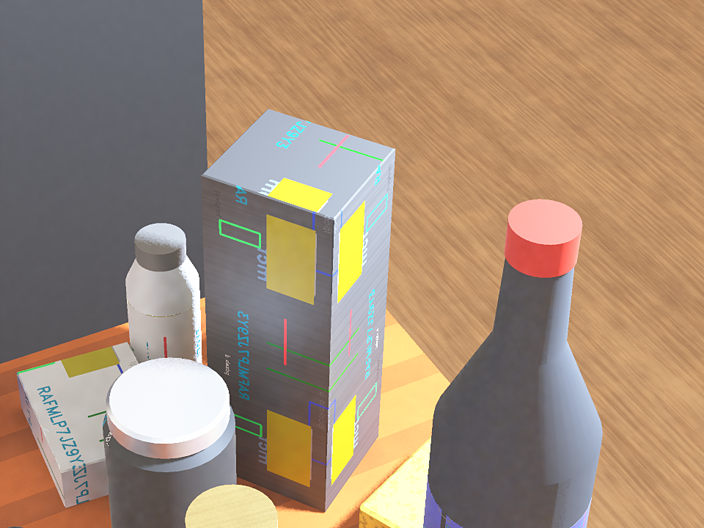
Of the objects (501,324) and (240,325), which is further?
(240,325)

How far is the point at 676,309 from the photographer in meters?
2.314

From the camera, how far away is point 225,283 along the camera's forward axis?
0.855 meters

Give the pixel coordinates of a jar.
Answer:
(166, 441)

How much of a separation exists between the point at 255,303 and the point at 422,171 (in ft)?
5.633

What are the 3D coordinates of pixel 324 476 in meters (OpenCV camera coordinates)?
(-0.015, 0.119, 0.908)

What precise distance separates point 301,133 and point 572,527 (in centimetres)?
25.6

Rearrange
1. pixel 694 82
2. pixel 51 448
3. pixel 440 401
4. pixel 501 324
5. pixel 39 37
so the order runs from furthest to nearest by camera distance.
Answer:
pixel 694 82 → pixel 39 37 → pixel 51 448 → pixel 440 401 → pixel 501 324

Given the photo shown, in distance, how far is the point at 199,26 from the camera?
1243 mm

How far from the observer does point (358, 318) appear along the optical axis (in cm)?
87.3

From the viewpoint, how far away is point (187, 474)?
836mm

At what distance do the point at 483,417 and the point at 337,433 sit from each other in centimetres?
22.0

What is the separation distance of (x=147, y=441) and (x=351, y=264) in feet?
0.453

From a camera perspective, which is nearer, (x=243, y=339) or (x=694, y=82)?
(x=243, y=339)

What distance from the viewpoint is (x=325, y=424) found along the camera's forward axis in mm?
883

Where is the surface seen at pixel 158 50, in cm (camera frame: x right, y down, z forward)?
(-14.8, -16.4, 123.7)

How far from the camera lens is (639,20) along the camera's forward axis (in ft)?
9.641

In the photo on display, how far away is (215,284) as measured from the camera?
859 mm
